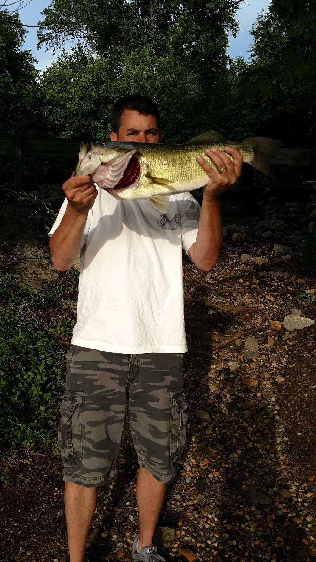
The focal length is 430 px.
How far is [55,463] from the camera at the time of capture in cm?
349

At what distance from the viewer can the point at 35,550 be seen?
9.22 ft

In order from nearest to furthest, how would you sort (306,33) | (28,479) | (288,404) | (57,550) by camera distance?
(57,550), (28,479), (288,404), (306,33)

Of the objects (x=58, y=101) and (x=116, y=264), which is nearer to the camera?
(x=116, y=264)

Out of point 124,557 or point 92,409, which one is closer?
point 92,409

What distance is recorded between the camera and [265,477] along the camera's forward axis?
346 cm

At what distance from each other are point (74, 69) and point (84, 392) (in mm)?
35674

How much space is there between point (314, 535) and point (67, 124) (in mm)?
23965

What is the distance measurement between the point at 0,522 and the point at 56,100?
80.5ft

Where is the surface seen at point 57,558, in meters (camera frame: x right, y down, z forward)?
(-0.65, 1.79, 2.78)

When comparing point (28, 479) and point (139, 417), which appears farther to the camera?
point (28, 479)

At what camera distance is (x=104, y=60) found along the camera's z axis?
33.8 meters

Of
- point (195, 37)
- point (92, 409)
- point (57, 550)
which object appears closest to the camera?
point (92, 409)

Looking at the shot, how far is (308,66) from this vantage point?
5.62 m

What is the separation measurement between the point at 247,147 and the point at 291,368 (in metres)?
2.97

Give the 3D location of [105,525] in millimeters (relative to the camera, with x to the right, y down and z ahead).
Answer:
(-372, 1748, 3068)

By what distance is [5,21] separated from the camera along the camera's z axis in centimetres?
460

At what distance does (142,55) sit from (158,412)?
32.2 m

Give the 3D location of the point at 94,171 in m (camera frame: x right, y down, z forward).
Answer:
(-0.28, -0.49, 1.91)

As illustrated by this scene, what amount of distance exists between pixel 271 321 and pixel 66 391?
3675mm

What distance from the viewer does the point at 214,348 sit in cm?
511

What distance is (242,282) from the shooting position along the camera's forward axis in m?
6.61

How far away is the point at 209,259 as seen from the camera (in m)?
2.55
